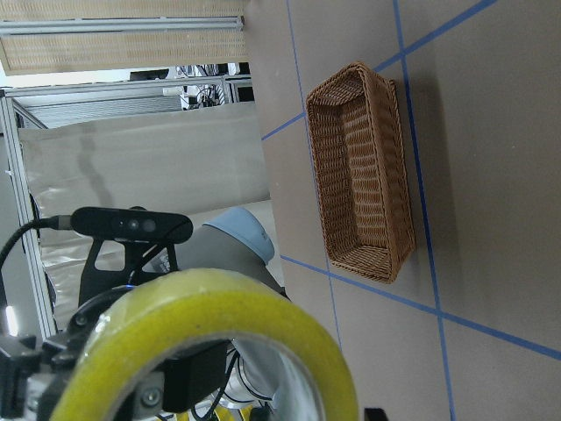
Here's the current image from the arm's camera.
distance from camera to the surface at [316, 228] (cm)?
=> 104.0
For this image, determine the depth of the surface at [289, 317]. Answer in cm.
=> 13.3
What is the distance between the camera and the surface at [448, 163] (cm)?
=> 55.7
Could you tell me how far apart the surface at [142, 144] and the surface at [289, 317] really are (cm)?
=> 178.8
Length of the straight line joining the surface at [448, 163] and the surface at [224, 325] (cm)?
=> 50.9
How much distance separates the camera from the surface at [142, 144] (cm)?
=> 178.2
